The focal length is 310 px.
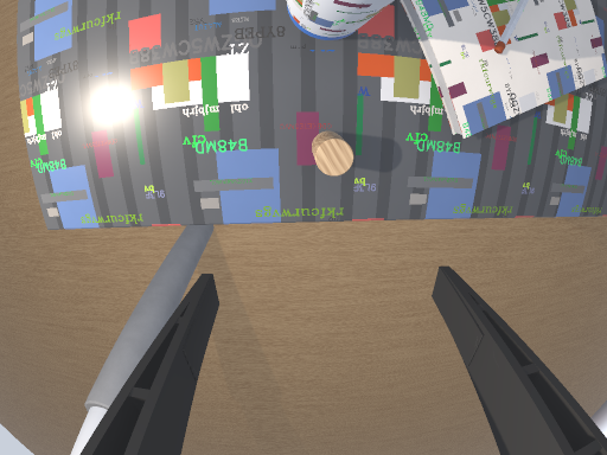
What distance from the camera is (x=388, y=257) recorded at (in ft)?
3.722

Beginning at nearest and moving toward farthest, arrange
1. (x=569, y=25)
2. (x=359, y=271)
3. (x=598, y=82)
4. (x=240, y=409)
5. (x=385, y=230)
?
1. (x=569, y=25)
2. (x=598, y=82)
3. (x=385, y=230)
4. (x=359, y=271)
5. (x=240, y=409)

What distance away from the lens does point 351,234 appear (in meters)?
1.084

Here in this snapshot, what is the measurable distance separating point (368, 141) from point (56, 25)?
295mm

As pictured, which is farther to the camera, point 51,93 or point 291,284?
point 291,284

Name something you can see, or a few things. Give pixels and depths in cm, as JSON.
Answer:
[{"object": "book", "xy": [525, 64], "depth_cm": 18.4}, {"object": "cylinder", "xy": [332, 153], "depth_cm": 19.6}, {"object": "pencil", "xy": [510, 26], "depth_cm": 16.6}]

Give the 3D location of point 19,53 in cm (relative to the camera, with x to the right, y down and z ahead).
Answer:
(-26.8, -16.4, 17.0)

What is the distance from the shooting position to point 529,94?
19.5cm

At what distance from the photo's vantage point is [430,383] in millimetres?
1530

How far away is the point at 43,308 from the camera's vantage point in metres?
1.208

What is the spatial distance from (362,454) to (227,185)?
2525 mm

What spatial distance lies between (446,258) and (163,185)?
115.9 centimetres

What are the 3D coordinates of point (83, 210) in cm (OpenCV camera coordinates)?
(-20.9, -1.6, 24.3)

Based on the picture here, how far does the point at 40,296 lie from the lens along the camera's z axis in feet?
3.850

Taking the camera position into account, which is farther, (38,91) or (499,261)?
(499,261)

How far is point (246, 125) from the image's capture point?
222 mm

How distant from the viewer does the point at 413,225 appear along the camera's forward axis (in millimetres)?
1081

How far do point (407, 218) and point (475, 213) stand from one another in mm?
73
